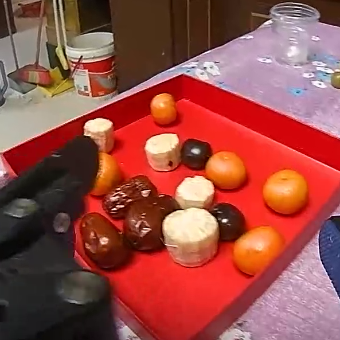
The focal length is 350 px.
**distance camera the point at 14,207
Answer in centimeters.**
The point at 14,207 is at a depth of 7.0 centimeters.

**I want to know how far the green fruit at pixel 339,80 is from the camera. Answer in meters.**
From the viewpoint of this photo, the green fruit at pixel 339,80 is 0.437 meters away.

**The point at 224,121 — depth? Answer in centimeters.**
The range from the camera to the point at 224,121 is 38.7 centimeters.

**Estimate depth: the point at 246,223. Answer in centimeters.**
The range from the camera to the point at 246,223 is 26.9 centimeters.

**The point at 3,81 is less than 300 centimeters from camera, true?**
yes

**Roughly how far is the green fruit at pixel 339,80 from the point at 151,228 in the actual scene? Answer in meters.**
The actual distance between the green fruit at pixel 339,80 and the point at 151,228 is close to 0.355 meters.

